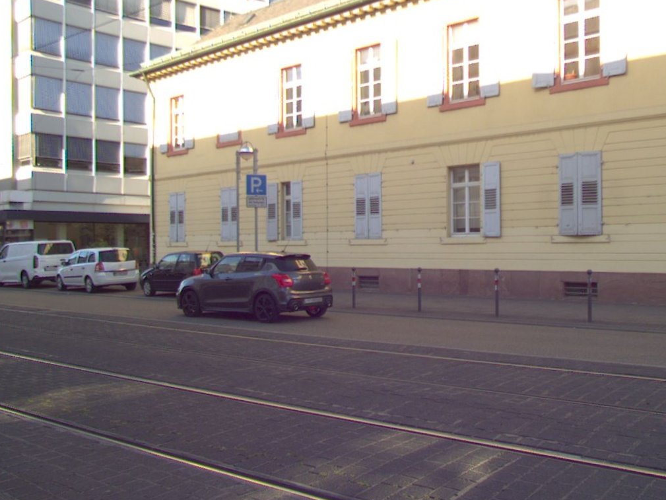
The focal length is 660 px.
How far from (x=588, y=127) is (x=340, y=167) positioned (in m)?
8.41

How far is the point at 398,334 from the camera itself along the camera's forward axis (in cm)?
1175

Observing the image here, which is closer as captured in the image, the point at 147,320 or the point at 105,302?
the point at 147,320

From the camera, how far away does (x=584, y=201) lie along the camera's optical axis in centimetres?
1595

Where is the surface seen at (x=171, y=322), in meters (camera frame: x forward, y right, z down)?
(14.55, -3.47, 1.53)

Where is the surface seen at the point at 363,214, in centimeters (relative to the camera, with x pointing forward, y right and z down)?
(2104, 99, -111)

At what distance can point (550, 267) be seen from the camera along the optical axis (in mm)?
16747

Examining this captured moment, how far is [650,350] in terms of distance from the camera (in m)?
9.22

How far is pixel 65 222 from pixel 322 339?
31.6 metres

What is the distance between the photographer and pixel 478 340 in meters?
10.6

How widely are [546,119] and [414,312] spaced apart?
6084 mm

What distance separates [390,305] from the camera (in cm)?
1716

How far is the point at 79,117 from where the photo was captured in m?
40.4

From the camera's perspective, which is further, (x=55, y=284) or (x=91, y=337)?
(x=55, y=284)

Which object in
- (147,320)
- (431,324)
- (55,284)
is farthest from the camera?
(55,284)

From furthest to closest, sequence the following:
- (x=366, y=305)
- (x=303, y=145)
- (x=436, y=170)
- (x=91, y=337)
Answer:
1. (x=303, y=145)
2. (x=436, y=170)
3. (x=366, y=305)
4. (x=91, y=337)

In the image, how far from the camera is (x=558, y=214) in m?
16.6

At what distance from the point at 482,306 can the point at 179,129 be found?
1700 centimetres

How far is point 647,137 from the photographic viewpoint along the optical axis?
15026 mm

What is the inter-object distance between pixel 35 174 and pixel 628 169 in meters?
33.4

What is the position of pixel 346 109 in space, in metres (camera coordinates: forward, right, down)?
(21.41, 0.48, -4.46)

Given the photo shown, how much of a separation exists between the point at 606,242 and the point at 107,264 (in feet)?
56.4
